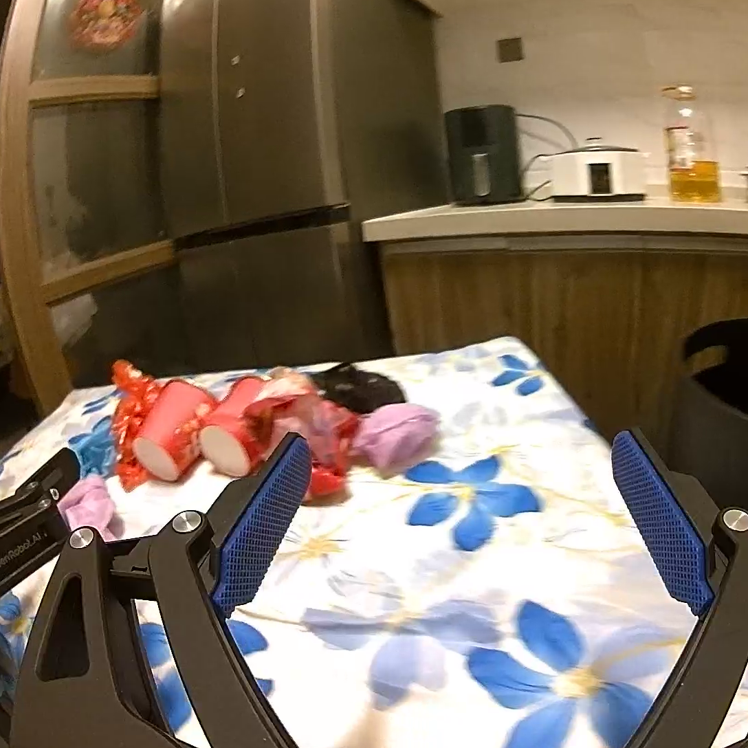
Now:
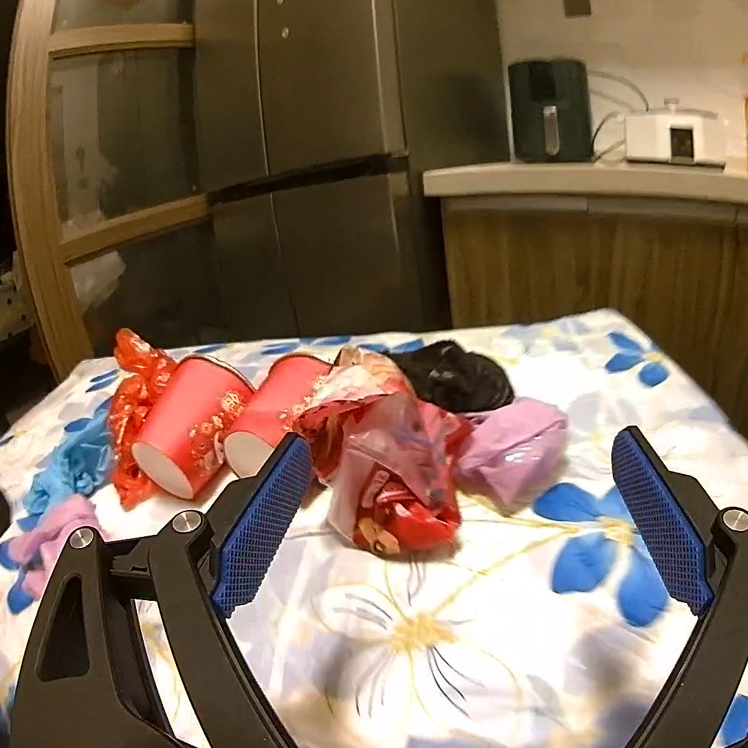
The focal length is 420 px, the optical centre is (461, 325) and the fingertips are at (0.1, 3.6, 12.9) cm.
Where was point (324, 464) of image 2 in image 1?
[262, 440]
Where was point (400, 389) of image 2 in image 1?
[310, 392]
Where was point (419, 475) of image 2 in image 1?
[320, 446]
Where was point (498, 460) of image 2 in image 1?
[376, 440]
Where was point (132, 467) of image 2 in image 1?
[132, 460]
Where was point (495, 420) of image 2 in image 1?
[377, 414]
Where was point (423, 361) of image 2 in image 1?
[333, 378]
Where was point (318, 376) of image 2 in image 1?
[260, 387]
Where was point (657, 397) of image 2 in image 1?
[527, 403]
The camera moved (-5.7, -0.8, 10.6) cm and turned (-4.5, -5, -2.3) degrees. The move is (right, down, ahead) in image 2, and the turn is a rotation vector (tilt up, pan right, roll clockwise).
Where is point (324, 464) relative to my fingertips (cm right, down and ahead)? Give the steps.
Same point in image 1: (262, 440)
Lens distortion: too large to triangulate
Estimated depth ≈ 19.7 cm
Right of the camera ≈ -7.0 cm
Down from the camera ≈ 7.1 cm
From the fingertips = (right, down, depth) - fingertips = (-7.0, 7.1, 19.7) - (0.1, 3.6, 12.9) = (-7.1, 3.5, 6.8) cm
If I closed now, would that point be between the fingertips? no
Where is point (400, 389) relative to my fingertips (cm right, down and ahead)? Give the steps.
Same point in image 1: (310, 392)
Lens distortion: too large to triangulate
Estimated depth ≈ 19.1 cm
Right of the camera = (x - centre x) * depth / focal length = (400 - 461) * 19.1 / 420 = -2.8 cm
Down from the camera = (y - centre y) * depth / focal length = (389 - 325) * 19.1 / 420 = 2.9 cm
From the fingertips = (right, down, depth) - fingertips = (-2.8, 2.9, 19.1) - (0.1, 3.6, 12.9) = (-2.9, -0.7, 6.2) cm
If I closed now, would that point be between the fingertips? no
